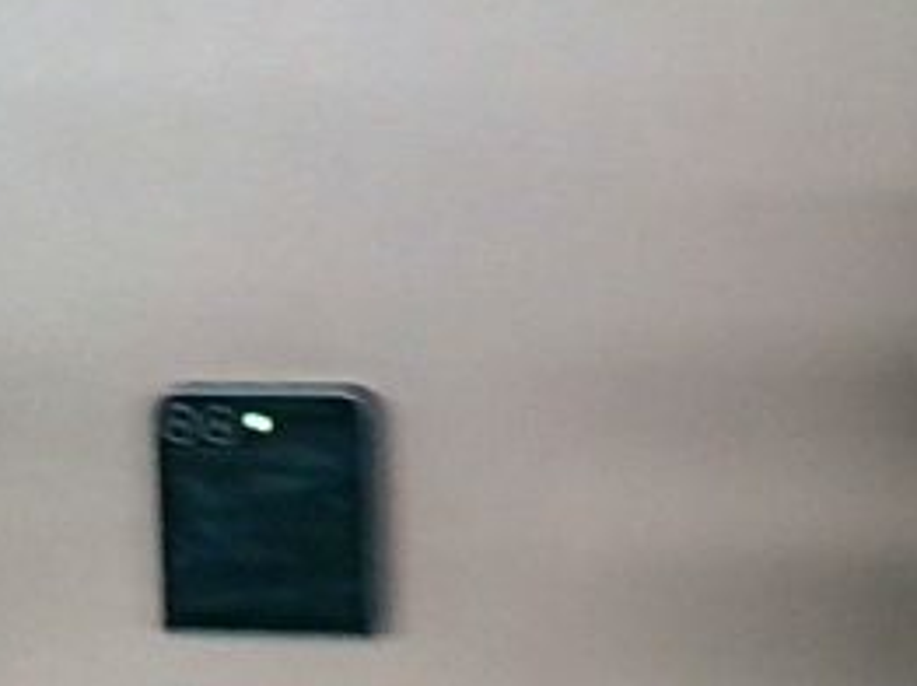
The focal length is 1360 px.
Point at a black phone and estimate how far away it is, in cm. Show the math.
Pixel: (267, 470)
Edges: (267, 383), (267, 631)
Size in the image = 631 - 383 = 248 px
Actual size: about 8.5 cm
Depth = focal length * actual size / size in the image = 1360 * 8.5 / 248 = 46.6 cm
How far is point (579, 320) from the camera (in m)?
0.43
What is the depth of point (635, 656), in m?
0.44
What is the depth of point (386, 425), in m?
0.44
